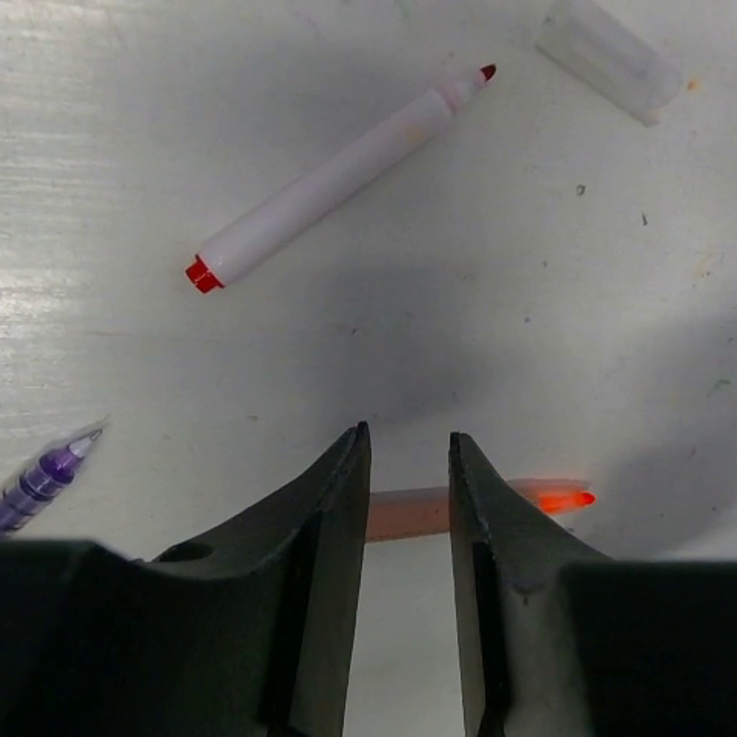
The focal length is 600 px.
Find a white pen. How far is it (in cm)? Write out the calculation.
Location: (237, 249)
Opposite edges: (192, 282), (490, 65)
Apparent size = √((490 − 192)² + (282 − 65)²) = 369 px
Physical size ≈ 8.6 cm
Distance from the camera = focal length × physical size / apparent size = 600 × 8.6 / 369 = 14.0 cm
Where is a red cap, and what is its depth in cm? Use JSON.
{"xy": [198, 272], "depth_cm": 13.5}
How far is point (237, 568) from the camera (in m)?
0.065
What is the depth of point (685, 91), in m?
0.169
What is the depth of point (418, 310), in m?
0.168
